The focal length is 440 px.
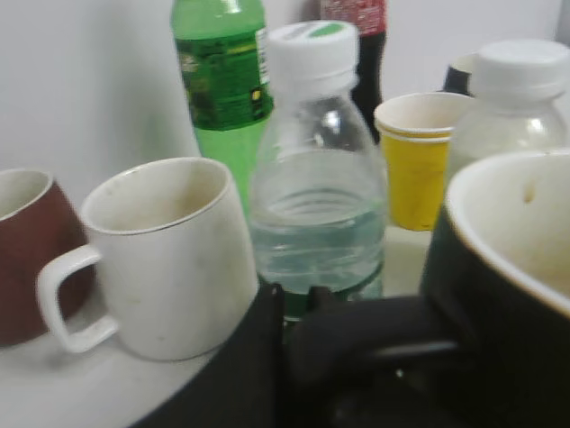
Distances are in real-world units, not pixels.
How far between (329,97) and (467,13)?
0.501 metres

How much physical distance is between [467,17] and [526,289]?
58.8 centimetres

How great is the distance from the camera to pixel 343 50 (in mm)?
139

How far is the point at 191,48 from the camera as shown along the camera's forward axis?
10.49 inches

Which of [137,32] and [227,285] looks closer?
[227,285]

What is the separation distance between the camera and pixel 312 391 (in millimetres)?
70

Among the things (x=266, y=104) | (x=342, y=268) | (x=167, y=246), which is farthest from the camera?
(x=266, y=104)

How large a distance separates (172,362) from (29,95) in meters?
0.224

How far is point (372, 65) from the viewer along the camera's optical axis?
410 mm

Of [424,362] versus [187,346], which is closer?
[424,362]

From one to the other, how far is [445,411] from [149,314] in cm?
19.0

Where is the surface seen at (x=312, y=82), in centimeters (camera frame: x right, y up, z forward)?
(0.9, 4.2, 14.2)

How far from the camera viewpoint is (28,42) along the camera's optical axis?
0.313m

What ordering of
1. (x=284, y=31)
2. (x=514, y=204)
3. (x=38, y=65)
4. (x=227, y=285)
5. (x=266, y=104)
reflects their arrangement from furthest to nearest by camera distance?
1. (x=38, y=65)
2. (x=266, y=104)
3. (x=227, y=285)
4. (x=284, y=31)
5. (x=514, y=204)

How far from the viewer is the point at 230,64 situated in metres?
0.266

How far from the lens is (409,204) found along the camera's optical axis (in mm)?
312

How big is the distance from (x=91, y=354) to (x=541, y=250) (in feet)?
0.797

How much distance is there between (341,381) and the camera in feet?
0.241

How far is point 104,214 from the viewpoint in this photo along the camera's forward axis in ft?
0.817

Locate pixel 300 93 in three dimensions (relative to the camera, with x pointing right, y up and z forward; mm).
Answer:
(5, 40, 146)

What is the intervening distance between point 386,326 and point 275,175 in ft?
0.324

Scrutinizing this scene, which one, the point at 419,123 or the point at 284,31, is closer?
the point at 284,31

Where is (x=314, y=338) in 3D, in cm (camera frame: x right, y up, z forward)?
(0.5, -2.0, 7.4)
